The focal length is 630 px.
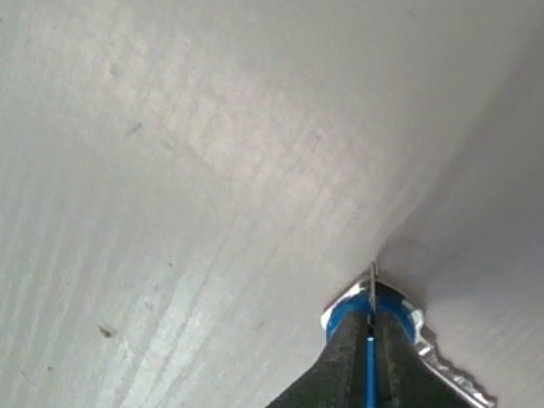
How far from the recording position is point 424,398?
0.291 ft

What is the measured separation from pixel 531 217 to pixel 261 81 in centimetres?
6.6

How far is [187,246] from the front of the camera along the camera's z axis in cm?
16.3

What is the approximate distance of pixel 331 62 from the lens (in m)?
0.132

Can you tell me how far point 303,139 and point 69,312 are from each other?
3.52 inches

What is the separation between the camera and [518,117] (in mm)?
124

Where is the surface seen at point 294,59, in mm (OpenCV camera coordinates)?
(5, -30, 134)

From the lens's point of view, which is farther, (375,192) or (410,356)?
(375,192)

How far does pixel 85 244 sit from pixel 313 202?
0.211ft

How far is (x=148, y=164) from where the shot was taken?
156mm

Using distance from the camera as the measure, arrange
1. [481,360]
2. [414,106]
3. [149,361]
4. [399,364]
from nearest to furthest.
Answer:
[399,364] → [414,106] → [481,360] → [149,361]

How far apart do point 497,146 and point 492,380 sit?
0.064m

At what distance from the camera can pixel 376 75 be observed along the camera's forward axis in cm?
13.0

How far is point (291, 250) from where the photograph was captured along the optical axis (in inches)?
6.08

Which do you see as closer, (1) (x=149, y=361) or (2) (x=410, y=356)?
(2) (x=410, y=356)

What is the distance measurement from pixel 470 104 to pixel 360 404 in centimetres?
6.7

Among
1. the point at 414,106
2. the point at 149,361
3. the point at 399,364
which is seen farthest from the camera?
the point at 149,361

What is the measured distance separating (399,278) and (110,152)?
7.5 centimetres

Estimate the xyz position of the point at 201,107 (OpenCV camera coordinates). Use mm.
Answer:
(-15, -21, 146)

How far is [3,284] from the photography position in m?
0.188

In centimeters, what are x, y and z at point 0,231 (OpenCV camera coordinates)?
(-7.1, 0.8, 18.0)

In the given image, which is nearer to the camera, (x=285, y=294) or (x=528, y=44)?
(x=528, y=44)

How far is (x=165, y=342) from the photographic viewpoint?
18.0 centimetres
